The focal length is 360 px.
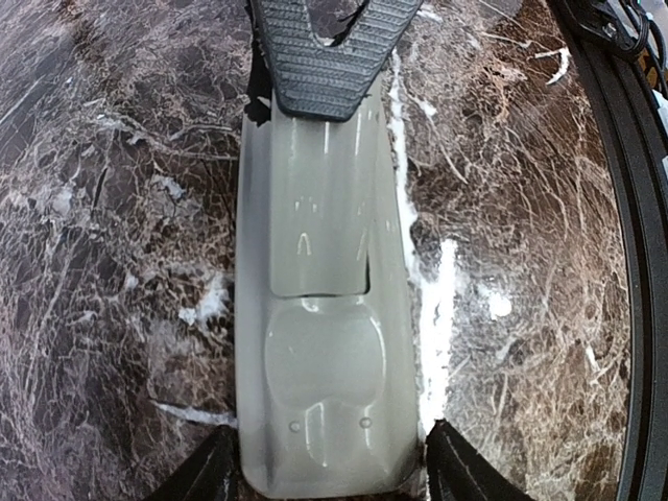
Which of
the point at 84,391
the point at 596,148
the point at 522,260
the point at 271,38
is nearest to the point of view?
the point at 271,38

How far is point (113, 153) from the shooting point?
126 mm

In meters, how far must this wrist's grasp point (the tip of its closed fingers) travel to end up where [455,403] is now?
0.041

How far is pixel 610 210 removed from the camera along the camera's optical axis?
130 mm

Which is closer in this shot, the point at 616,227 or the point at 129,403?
the point at 129,403

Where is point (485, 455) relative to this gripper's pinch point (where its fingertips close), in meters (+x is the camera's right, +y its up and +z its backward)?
(0.051, -0.013, -0.005)

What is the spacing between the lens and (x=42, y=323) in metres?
0.103

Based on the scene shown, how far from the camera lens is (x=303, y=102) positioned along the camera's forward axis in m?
0.067

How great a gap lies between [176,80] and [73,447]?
15.4 centimetres

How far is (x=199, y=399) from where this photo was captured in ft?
0.327

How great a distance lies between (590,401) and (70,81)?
11.02 inches

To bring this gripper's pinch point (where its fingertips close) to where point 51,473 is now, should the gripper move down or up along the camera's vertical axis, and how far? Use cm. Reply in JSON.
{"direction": "down", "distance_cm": 2.6}

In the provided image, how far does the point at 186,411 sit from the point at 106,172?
3.78 inches

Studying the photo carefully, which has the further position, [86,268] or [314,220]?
[86,268]

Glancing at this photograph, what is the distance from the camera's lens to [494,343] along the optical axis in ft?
0.360

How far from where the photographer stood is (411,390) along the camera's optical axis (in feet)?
0.295

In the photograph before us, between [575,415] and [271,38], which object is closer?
[271,38]

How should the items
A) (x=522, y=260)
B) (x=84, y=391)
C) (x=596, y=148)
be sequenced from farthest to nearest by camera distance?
(x=596, y=148), (x=522, y=260), (x=84, y=391)

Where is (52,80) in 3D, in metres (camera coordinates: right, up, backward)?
(-0.149, 0.094, -0.141)

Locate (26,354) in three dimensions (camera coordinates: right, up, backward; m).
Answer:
(-0.112, -0.039, -0.098)

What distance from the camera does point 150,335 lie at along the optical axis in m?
0.105

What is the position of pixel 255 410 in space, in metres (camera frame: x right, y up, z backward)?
(-0.018, -0.041, -0.085)

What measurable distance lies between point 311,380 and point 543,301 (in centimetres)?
9.1

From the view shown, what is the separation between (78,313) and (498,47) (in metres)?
0.234

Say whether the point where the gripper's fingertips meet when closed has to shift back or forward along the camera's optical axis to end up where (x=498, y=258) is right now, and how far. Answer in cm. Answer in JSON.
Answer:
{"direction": "forward", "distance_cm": 2.7}

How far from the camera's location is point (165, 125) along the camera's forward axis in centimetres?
13.1

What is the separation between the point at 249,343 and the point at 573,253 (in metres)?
0.127
